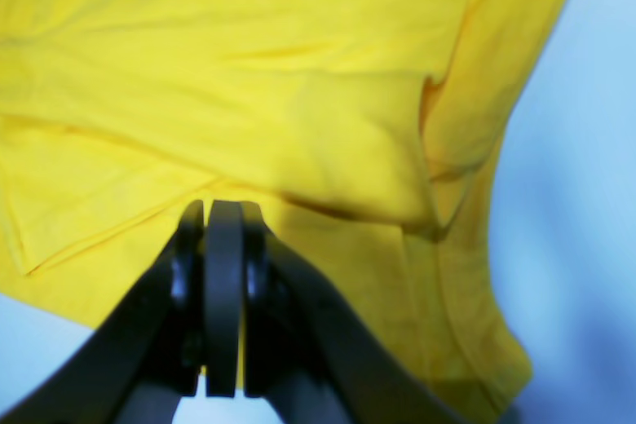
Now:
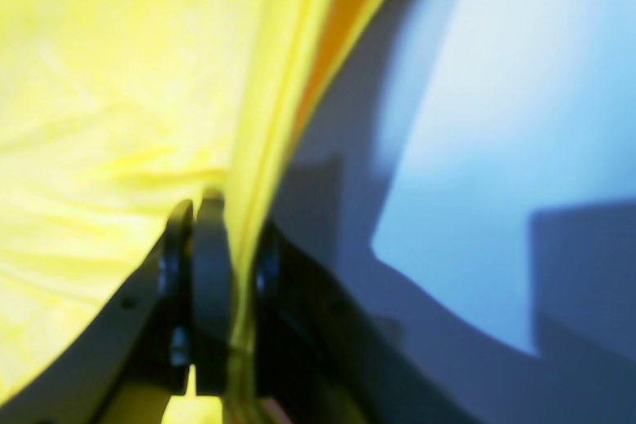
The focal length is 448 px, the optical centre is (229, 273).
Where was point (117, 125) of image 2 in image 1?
[271, 3]
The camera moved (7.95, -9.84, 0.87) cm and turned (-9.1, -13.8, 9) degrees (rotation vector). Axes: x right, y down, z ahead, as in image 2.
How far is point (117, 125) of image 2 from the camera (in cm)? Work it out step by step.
In image 1: (271, 3)
Lens distortion: small
Corrected for the turn = (271, 3) rotated by (9.1, 13.8, -9) degrees = (339, -134)
Parallax in y = -134 - 125 = -259 px
Pixels from centre = -134 - 273 = -407 px
Depth = (focal length * move down - pixels from centre * move ahead) / parallax = (448 * (-9.84) - (-407) * 0.87) / (-259) = (-4408.32 - (-354.09)) / (-259) = -4054.23 / (-259) = 15.7 cm
